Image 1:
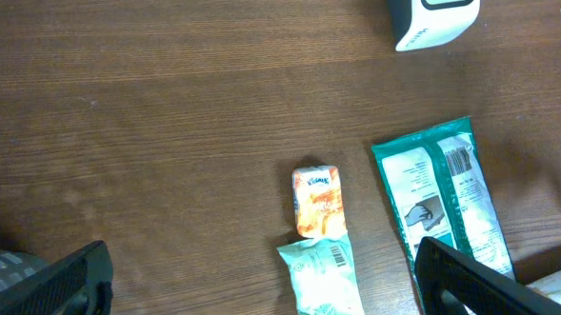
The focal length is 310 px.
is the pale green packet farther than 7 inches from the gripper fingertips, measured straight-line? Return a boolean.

True

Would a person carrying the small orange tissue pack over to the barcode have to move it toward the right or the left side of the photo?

Right.

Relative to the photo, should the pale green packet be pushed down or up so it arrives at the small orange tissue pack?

Up.

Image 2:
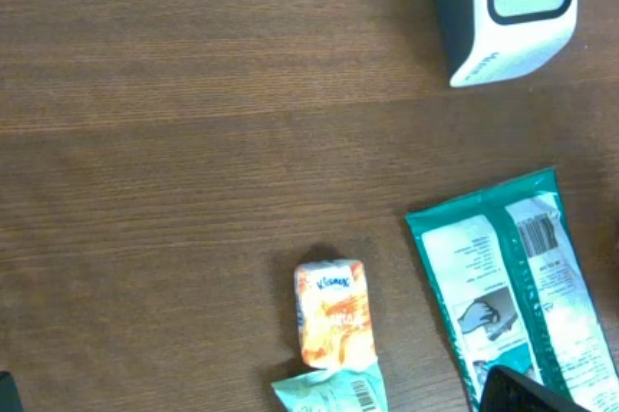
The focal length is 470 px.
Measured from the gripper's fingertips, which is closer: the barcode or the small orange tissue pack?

The small orange tissue pack.

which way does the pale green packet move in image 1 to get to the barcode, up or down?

Up.

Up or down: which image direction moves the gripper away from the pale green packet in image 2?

Up.

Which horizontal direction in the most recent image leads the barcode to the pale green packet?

Left.

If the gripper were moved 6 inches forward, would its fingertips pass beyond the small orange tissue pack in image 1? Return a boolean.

False

